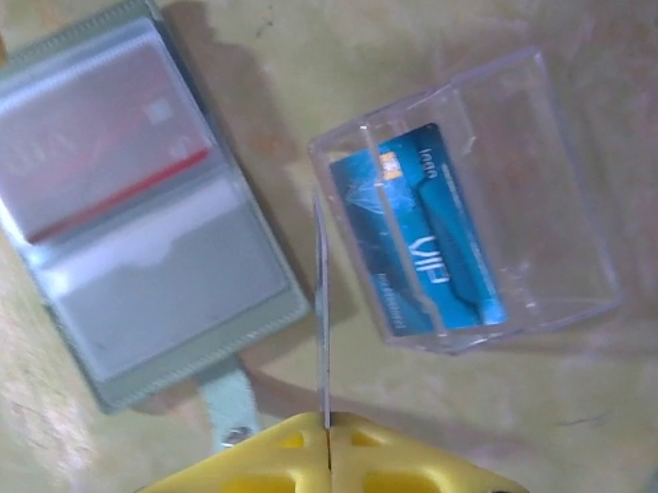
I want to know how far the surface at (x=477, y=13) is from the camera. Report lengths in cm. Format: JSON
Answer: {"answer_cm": 24.5}
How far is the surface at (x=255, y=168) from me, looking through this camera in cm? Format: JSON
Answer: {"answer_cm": 23.7}
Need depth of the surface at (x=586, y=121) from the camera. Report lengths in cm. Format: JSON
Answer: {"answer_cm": 25.7}
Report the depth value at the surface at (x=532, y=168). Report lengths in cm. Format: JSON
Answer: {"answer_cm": 25.5}
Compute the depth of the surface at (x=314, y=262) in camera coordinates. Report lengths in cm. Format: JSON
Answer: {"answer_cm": 24.4}
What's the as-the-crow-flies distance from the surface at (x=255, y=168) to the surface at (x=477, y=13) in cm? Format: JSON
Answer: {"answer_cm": 12.9}
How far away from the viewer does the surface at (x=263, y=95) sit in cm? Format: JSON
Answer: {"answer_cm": 23.5}
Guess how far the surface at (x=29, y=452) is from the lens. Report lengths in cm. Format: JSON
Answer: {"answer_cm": 23.2}
